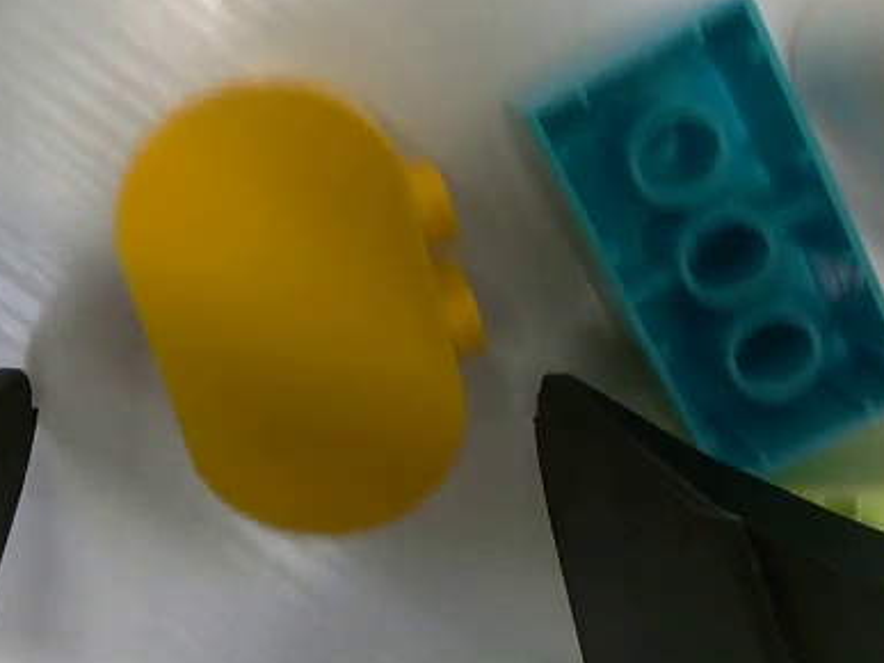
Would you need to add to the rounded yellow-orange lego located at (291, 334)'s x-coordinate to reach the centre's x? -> yes
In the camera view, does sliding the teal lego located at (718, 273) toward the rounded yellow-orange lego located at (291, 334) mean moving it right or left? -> left
